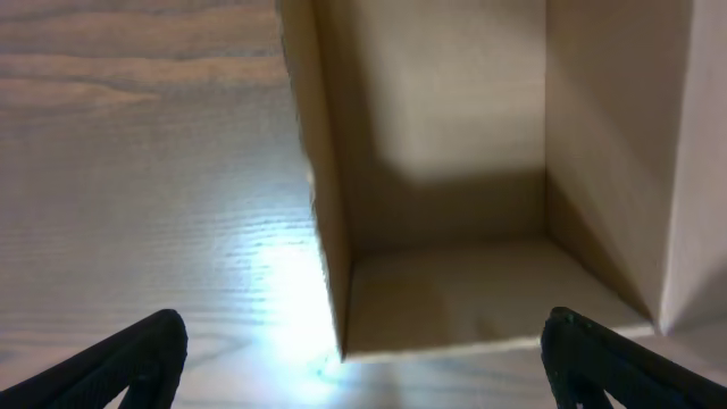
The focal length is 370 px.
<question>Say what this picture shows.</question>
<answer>An empty, open cardboard-like box rests on a dark wood-grain surface, with two black gripper fingers at the bottom of the view.</answer>
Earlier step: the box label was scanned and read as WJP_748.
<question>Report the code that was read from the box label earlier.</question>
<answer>The label was read as WJP_748.</answer>
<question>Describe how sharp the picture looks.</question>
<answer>Slightly blurry</answer>
<question>how far away is the spot at [277, 49] from the camera in this shot
(in centimetres) Answer in JSON.</question>
<answer>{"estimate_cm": 21.7}</answer>
<question>In this picture, how far from the camera is the spot at [503, 339], in centimetres? Answer in JSON.</question>
<answer>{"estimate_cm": 15.6}</answer>
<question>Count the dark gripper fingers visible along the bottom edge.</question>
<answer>Two</answer>
